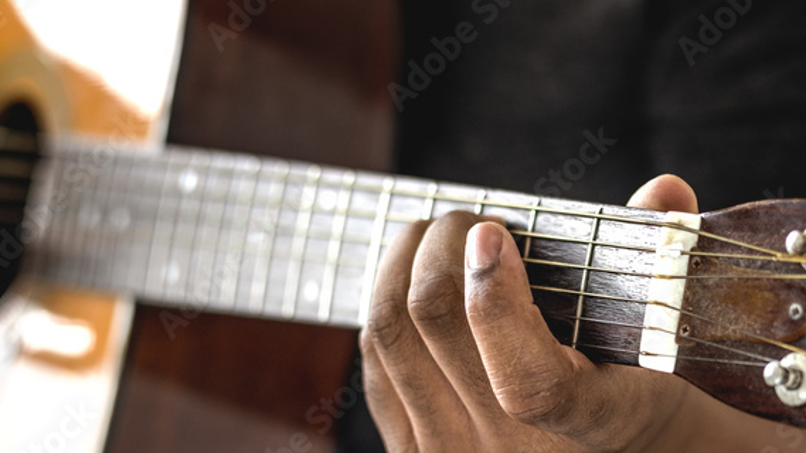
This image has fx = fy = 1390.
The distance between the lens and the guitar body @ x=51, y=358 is 551 mm.
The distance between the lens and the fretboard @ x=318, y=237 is 451 mm.
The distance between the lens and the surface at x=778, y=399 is 346 mm.
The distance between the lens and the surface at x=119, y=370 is 520 mm.
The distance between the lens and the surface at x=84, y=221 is 543 mm.
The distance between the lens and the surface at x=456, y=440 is 430 mm.
